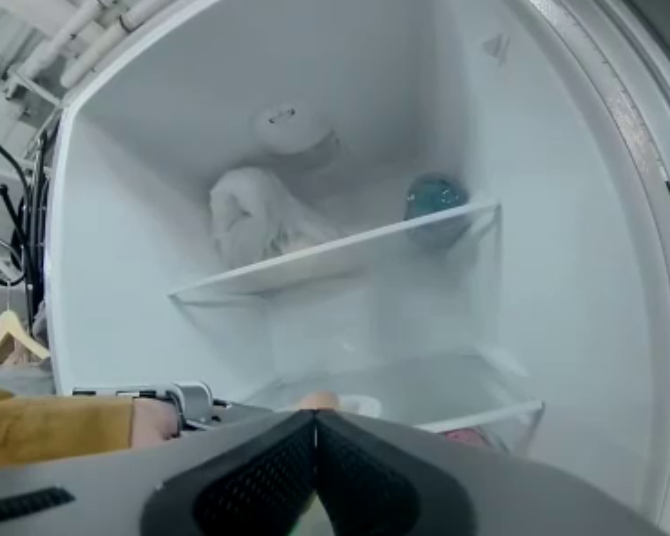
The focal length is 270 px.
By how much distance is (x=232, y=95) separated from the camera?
0.978 feet

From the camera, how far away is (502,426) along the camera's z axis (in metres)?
0.328

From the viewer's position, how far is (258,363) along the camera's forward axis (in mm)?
500

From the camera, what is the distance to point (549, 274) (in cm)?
19.0

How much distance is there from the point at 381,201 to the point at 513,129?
36.8 centimetres

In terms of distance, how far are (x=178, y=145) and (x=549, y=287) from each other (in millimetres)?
468

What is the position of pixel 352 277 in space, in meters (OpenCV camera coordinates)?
(0.035, 0.020, 0.561)

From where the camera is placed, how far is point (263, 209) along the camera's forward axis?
42.1 cm

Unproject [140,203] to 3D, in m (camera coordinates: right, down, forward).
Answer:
(-0.259, -0.090, 0.316)

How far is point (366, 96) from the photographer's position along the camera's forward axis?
0.352 metres

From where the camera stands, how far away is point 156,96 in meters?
0.260

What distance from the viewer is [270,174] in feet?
1.407

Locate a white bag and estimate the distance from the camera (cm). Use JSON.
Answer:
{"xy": [254, 207], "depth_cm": 41.2}

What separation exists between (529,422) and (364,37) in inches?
18.20

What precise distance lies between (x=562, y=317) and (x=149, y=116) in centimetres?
48.0

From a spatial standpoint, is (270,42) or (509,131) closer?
(509,131)

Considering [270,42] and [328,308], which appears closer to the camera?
[270,42]

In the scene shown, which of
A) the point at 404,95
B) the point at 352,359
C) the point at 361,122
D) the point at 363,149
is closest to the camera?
the point at 404,95
